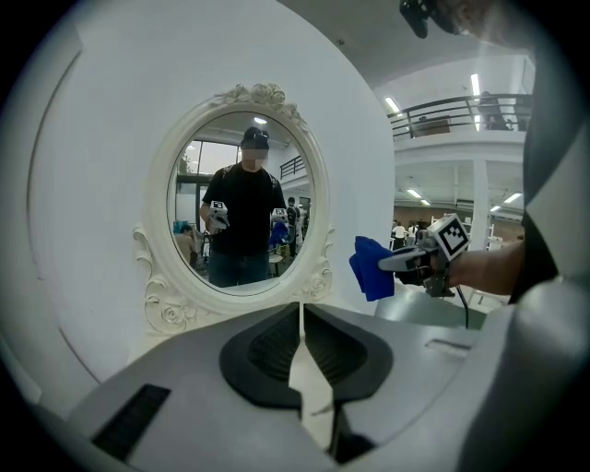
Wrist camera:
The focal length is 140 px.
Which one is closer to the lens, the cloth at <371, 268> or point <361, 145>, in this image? cloth at <371, 268>
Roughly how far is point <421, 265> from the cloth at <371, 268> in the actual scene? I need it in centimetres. 10.5
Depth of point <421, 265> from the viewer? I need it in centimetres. 21.7
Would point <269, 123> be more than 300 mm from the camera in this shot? Yep.
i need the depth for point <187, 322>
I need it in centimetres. 30.3
